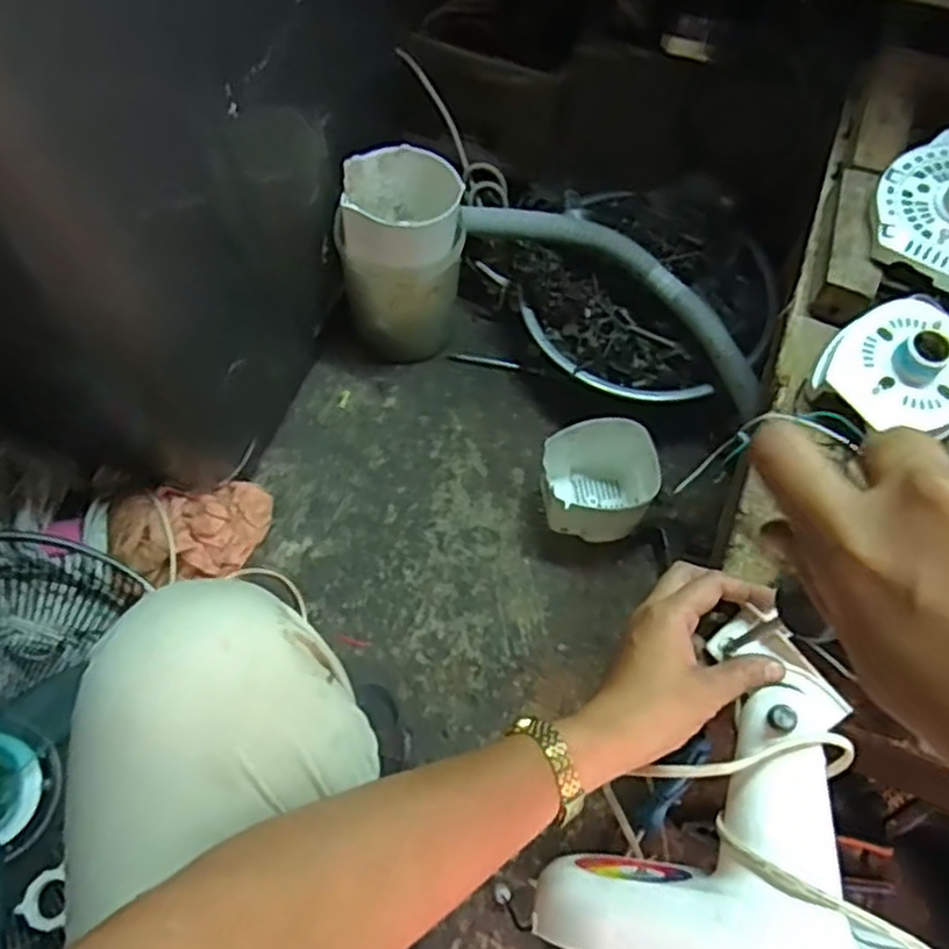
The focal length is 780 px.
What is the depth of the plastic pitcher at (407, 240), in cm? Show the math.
Edges: (401, 144), (401, 363)
True size ≈ 25.0 cm
Size in the image = 363 − 144 = 219 px
Distance from the camera = focal length × true size / size in the image = 780 × 25.0 / 219 = 89.0 cm
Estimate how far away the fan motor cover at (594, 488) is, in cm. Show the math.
Edges: (601, 418), (601, 543)
True size ≈ 13.7 cm
Size in the image = 543 − 418 = 125 px
Distance from the camera = focal length × true size / size in the image = 780 × 13.7 / 125 = 85.5 cm
